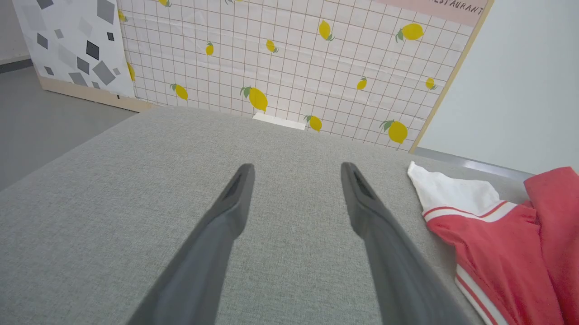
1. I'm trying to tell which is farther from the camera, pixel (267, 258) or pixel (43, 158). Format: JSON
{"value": "pixel (43, 158)"}
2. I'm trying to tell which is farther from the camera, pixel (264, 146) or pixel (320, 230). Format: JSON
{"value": "pixel (264, 146)"}
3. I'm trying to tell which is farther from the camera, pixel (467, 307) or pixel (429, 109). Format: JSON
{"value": "pixel (429, 109)"}
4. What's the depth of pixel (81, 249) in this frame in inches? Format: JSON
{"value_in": 7.2}
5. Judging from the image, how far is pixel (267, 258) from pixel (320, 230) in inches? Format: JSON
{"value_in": 2.4}
